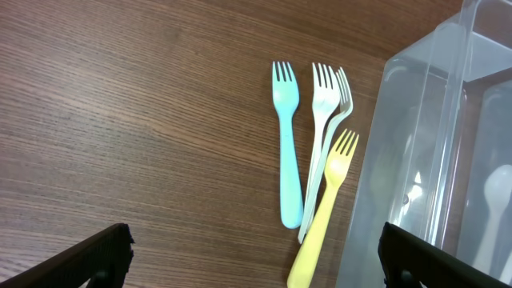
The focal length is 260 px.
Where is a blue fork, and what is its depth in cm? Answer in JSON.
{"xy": [285, 88], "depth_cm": 24.3}
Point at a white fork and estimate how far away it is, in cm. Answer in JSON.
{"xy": [346, 103], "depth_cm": 25.2}
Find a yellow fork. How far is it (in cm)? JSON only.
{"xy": [342, 150], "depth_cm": 25.7}
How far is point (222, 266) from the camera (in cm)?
22.8
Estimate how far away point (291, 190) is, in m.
0.240
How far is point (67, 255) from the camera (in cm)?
6.8
